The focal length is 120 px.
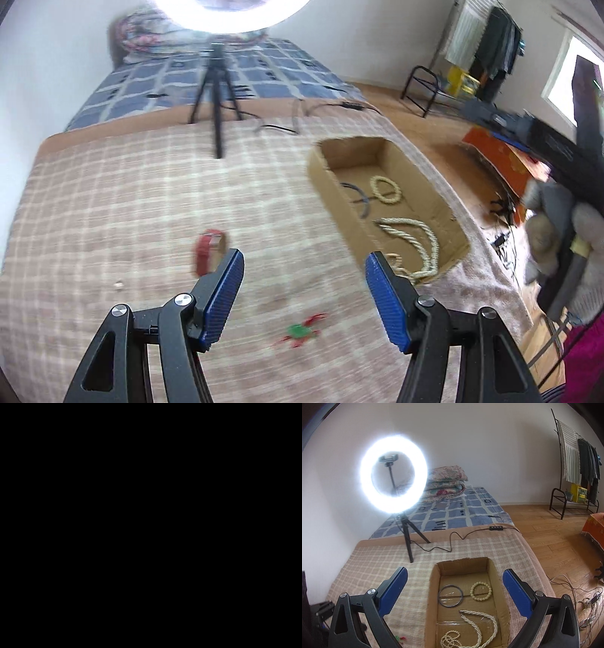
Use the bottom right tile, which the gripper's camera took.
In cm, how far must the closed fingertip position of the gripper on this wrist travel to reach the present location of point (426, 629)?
18.5

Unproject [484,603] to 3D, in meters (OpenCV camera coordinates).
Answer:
(0.084, 0.186, 0.267)

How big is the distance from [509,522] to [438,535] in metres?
0.401

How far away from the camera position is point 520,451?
111.1cm

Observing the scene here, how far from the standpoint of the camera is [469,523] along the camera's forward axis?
0.661m

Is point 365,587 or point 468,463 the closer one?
point 365,587

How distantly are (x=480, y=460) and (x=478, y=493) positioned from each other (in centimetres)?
54.0

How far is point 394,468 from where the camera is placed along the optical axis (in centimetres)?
105.8

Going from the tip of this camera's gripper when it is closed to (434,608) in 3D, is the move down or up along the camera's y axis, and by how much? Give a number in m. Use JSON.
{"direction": "down", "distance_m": 0.155}

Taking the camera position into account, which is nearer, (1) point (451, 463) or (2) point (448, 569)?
(2) point (448, 569)

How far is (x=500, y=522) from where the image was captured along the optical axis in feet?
2.045

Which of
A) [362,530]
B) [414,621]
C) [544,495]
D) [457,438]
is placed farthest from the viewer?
[544,495]

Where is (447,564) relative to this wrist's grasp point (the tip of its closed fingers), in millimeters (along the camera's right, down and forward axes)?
(-20, 53, 212)

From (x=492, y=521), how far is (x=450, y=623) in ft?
1.854

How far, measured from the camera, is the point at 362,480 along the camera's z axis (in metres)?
0.297

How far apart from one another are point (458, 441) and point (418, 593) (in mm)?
1606

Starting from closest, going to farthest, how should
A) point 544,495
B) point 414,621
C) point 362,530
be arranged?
1. point 414,621
2. point 362,530
3. point 544,495

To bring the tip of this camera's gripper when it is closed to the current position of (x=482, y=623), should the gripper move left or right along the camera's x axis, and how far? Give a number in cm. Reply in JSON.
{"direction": "right", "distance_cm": 6.9}

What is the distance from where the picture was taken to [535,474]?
49.95 inches

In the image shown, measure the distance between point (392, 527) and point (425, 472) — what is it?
63.8cm

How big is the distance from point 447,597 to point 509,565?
9.04 inches

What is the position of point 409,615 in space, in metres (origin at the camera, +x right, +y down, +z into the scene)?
(-0.128, 0.235, 0.255)

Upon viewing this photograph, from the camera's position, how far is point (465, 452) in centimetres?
122.9

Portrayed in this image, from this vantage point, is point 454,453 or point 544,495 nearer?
point 454,453

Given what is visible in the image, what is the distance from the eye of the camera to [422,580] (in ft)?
1.189

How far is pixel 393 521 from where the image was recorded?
90.3cm

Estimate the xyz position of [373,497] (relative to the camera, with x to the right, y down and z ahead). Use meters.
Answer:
(-0.301, -0.137, 0.348)
